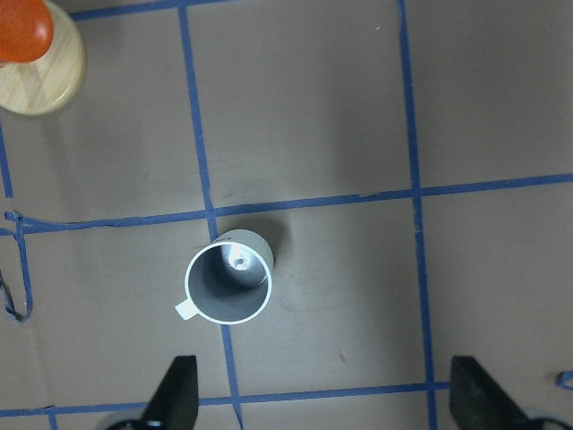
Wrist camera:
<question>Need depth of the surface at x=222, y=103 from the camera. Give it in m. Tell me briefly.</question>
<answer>The camera sees the surface at x=222, y=103 at a depth of 0.473 metres.</answer>
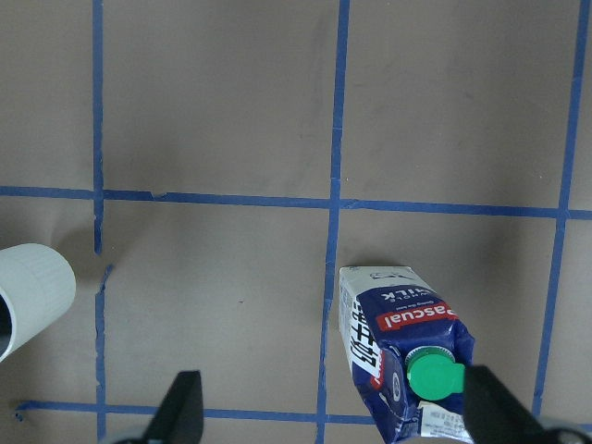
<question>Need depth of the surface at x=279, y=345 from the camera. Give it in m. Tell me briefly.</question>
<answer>The camera sees the surface at x=279, y=345 at a depth of 0.466 metres.</answer>
